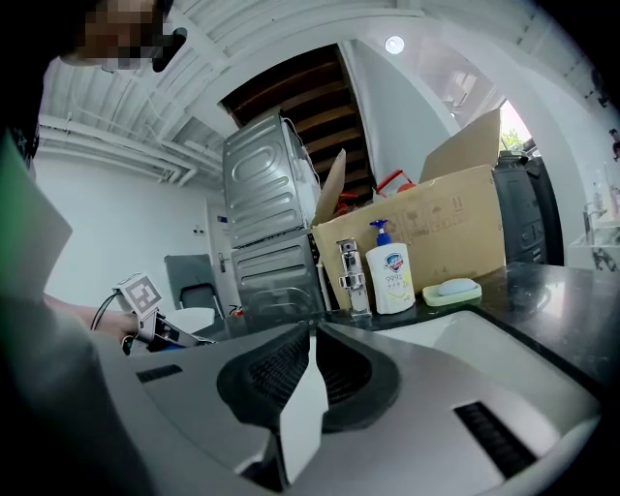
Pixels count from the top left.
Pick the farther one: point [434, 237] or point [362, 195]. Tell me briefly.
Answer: When point [434, 237] and point [362, 195] are compared by camera distance, the farther is point [362, 195].
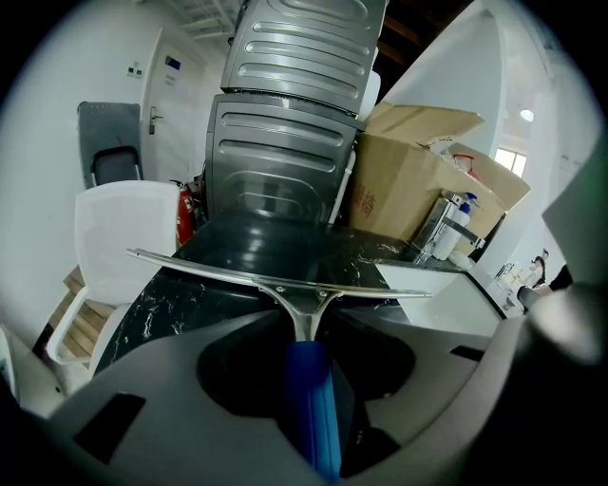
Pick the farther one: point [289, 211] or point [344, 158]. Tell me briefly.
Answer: When point [289, 211] and point [344, 158] are compared by camera distance, the farther is point [289, 211].
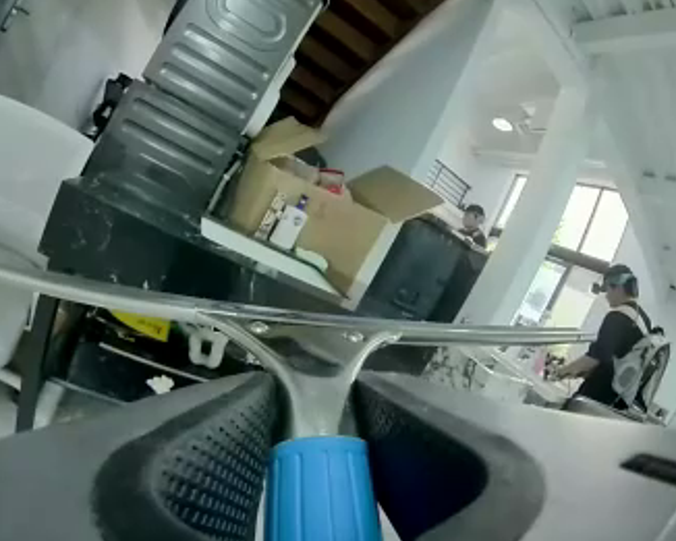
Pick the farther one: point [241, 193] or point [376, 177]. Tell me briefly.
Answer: When point [241, 193] and point [376, 177] are compared by camera distance, the farther is point [376, 177].
